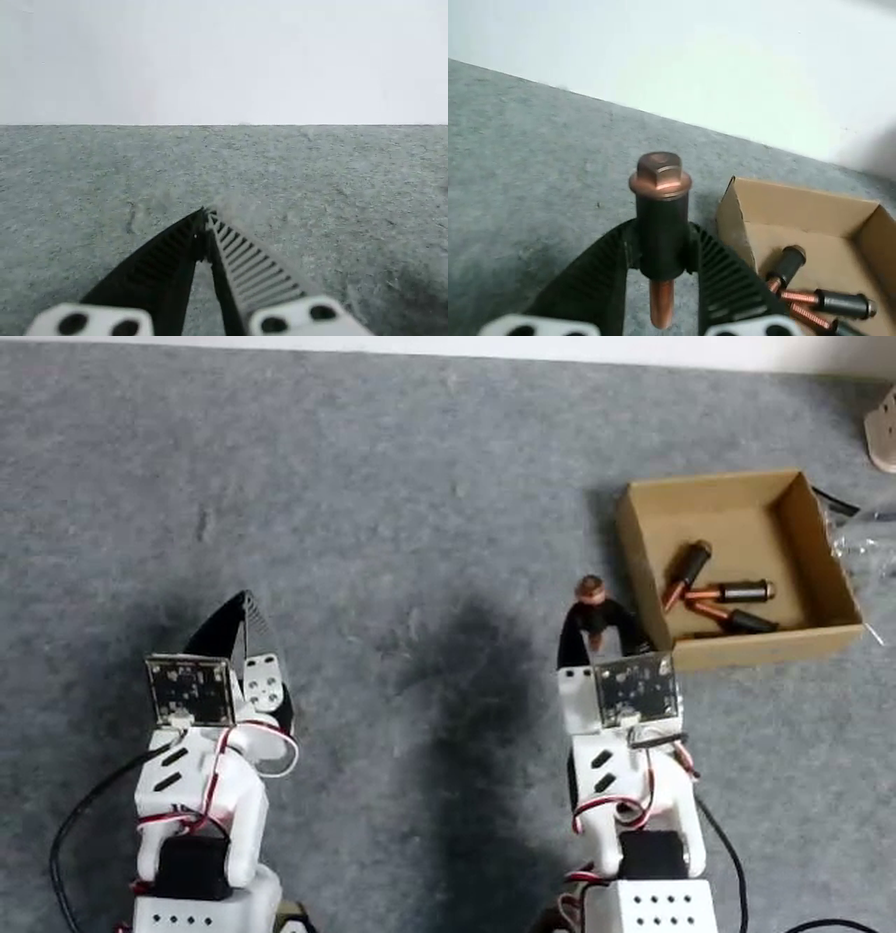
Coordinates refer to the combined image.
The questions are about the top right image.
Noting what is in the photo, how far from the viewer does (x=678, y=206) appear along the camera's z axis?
0.366ft

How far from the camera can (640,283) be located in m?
0.223

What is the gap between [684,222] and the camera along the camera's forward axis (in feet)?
0.384

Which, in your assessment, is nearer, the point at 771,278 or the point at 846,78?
the point at 771,278

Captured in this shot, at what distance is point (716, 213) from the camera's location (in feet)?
0.985

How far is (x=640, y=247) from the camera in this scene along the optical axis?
0.119m

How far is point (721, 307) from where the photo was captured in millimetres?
83

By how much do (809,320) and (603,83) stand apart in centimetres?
36.8

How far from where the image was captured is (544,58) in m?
0.428

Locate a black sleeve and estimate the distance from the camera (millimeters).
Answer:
[661, 238], 114 millimeters

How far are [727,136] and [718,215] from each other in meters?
0.184

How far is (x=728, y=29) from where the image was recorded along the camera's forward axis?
15.08 inches

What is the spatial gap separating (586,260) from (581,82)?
0.387 m

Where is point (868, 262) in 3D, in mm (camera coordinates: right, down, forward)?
(179, 90, 301)

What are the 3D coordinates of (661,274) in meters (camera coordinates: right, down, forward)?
(-0.007, 0.040, 0.120)

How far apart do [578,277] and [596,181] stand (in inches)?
8.62

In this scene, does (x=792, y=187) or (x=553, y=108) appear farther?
(x=553, y=108)

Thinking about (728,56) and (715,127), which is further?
(715,127)
